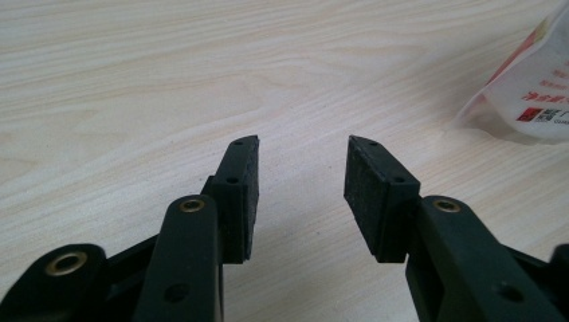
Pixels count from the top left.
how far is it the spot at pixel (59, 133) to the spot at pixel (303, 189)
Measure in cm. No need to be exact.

Best guess: 12 cm.

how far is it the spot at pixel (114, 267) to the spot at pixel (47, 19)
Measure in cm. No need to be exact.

Best guess: 19 cm.

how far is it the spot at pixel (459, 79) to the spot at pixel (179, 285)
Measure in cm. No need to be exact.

Best guess: 21 cm.

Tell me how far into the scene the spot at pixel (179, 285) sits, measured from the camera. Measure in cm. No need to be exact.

Its depth is about 5 cm.

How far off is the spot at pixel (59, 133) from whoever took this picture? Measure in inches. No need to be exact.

6 in or so.

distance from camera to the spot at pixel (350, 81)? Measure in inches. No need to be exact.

7 in from the camera.

